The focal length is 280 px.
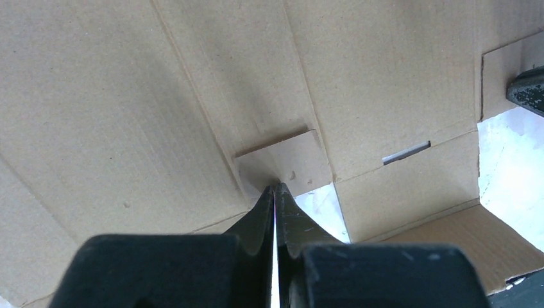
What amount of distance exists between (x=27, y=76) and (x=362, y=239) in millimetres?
191

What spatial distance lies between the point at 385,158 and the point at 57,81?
16.3 cm

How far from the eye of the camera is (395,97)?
0.146 m

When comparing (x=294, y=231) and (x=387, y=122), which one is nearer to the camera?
(x=294, y=231)

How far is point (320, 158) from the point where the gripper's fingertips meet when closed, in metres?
0.029

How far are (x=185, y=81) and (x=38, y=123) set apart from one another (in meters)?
0.066

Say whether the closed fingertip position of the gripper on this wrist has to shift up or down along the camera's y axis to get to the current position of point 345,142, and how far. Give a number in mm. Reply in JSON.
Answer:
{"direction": "up", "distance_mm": 26}

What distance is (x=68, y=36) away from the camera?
10.9cm

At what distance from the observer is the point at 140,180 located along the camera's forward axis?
0.136 metres

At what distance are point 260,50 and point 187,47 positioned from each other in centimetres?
3.1

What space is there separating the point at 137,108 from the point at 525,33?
197 mm

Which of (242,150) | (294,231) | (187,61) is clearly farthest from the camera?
(242,150)

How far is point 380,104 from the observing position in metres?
0.146

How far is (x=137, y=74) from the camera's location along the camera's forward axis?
0.118 metres

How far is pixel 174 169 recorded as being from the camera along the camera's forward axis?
137 mm

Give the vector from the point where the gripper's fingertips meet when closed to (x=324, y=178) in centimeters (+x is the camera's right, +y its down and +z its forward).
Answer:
(2.7, -0.6, 0.5)

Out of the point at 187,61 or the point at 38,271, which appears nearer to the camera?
the point at 187,61

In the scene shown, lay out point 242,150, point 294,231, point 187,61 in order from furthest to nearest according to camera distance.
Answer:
point 242,150 > point 187,61 > point 294,231

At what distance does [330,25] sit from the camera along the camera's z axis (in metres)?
0.126

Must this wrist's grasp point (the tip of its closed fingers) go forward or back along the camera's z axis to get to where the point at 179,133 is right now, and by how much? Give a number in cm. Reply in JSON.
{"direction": "back", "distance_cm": 1.8}

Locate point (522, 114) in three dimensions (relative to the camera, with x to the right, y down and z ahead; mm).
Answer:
(147, -24, 164)

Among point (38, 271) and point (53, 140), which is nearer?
point (53, 140)

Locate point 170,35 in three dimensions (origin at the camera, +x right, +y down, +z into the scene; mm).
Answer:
(-44, -49, 115)

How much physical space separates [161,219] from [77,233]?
4.2 cm

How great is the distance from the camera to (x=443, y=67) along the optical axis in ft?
0.473

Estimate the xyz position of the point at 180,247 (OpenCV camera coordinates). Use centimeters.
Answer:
(-1.1, 1.1, 3.3)

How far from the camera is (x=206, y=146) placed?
0.445 ft
